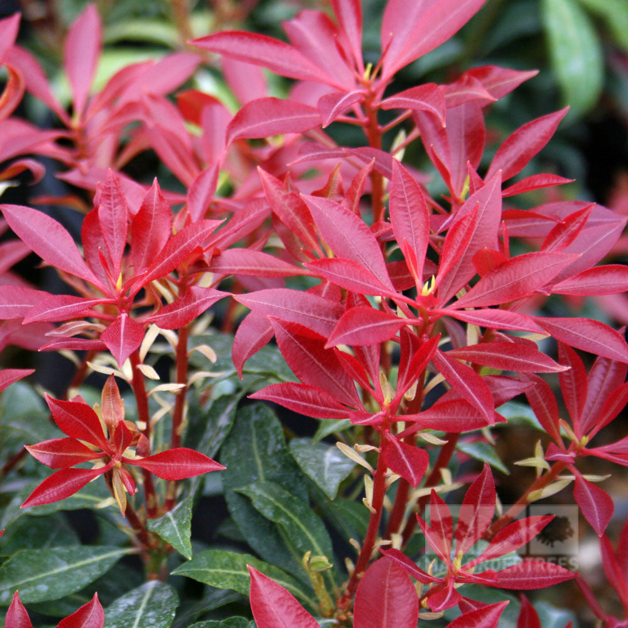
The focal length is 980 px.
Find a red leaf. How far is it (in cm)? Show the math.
Position in the image: (264, 53)
Opposite edges: (194, 39), (340, 86)
Span in pixels = √((340 - 194)² + (86 - 39)²) = 153 px
Real span ≈ 7.4 cm
Distance = focal length × real span / span in pixels = 980 × 7.4 / 153 = 47.4 cm
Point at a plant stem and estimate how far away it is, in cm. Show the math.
Position in the image: (146, 422)
Opposite edges: (136, 349), (152, 516)
Span in pixels = √((152 - 136)² + (516 - 349)²) = 168 px
Real span ≈ 7.6 cm
Distance = focal length × real span / span in pixels = 980 × 7.6 / 168 = 44.3 cm
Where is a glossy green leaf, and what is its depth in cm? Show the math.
Position in the image: (254, 466)
Opposite edges: (249, 406), (273, 563)
Span in pixels = √((273 - 249)² + (563 - 406)²) = 159 px
Real span ≈ 8.0 cm
Distance = focal length × real span / span in pixels = 980 × 8.0 / 159 = 49.3 cm
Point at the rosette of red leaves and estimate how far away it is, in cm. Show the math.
Position in the image: (105, 451)
Opposite edges: (27, 447), (223, 468)
Span in pixels = √((223 - 27)² + (468 - 447)²) = 197 px
Real span ≈ 8.2 cm
Distance = focal length × real span / span in pixels = 980 × 8.2 / 197 = 40.8 cm
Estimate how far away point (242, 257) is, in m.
0.426
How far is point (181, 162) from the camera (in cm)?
54.6
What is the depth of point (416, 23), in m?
0.487
